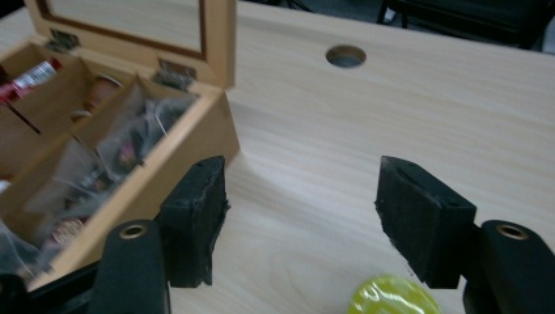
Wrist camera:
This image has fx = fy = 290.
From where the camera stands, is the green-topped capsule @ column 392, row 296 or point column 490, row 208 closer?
the green-topped capsule @ column 392, row 296
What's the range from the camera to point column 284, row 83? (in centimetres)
32.9 cm
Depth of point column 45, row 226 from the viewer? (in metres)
0.191 m
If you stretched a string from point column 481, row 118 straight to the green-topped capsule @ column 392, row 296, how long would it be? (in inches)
8.5 in
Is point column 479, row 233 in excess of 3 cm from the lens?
yes
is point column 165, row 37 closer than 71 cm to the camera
yes
